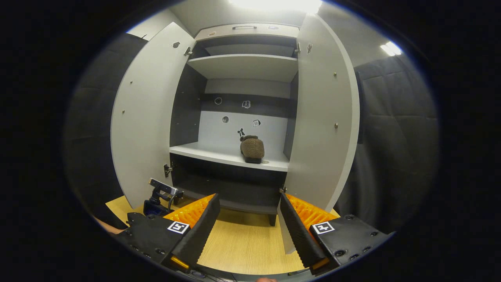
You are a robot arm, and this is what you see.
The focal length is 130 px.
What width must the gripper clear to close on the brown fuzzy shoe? 7.9 centimetres
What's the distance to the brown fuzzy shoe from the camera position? 40.0 centimetres
